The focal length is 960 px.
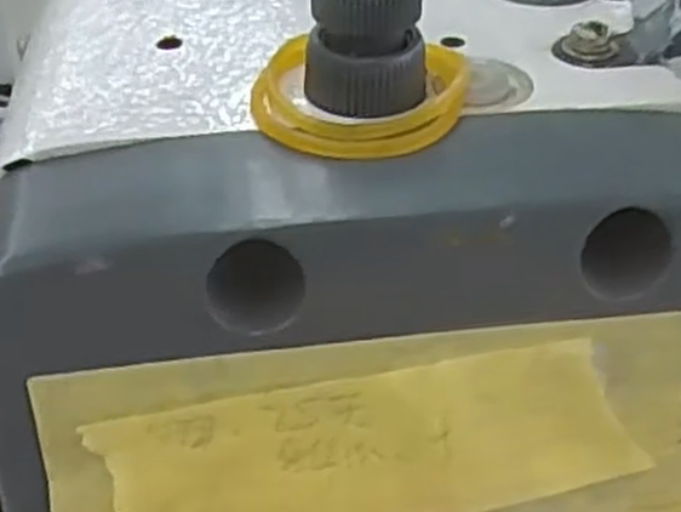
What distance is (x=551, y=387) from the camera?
13.1cm

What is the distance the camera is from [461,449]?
13.2 centimetres

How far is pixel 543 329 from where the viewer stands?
127 mm

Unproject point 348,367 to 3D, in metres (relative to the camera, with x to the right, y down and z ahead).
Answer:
(0.001, 0.014, 0.126)

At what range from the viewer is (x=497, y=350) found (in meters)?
0.127

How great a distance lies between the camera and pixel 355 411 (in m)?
0.129

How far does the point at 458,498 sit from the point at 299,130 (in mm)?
55

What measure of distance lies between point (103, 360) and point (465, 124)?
0.058 m

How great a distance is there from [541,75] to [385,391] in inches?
2.19

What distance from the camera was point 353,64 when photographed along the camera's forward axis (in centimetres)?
13.6

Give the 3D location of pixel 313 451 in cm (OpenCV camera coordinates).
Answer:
(-0.4, 2.6, 13.1)

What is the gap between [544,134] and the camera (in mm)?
135

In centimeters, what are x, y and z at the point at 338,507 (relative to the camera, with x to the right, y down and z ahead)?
(0.0, 3.5, 13.4)

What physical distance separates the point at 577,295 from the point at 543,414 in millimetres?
18

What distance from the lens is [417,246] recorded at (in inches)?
4.79

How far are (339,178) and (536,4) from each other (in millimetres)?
66

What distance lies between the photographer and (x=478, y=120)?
136 mm
